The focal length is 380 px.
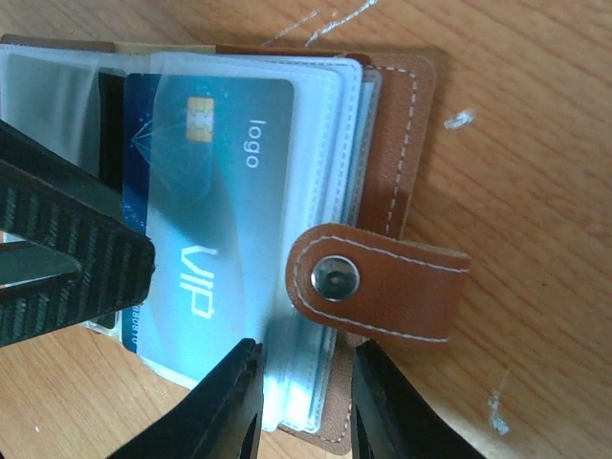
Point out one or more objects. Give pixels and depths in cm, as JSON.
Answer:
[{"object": "clasp strap", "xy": [382, 287], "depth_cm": 7.6}]

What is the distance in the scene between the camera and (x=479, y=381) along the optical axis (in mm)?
88

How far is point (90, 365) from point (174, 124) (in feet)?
0.37

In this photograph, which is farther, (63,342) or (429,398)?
(63,342)

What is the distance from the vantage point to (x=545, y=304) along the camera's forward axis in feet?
0.26

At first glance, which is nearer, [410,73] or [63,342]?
[410,73]

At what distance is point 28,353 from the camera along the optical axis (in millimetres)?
171

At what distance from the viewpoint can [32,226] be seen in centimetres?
6.9

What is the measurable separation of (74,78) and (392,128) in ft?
0.33

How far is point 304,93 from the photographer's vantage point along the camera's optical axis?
0.274 ft

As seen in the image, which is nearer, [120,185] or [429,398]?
[429,398]

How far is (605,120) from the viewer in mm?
72

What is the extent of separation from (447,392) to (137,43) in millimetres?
136

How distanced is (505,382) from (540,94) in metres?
0.06

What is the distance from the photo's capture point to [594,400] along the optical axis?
0.08m

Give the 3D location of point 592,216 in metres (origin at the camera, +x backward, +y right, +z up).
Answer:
(-0.075, 0.058, 0.002)

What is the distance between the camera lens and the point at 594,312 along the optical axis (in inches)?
3.01

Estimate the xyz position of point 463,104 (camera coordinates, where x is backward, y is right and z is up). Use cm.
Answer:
(-8.2, 3.5, 2.7)
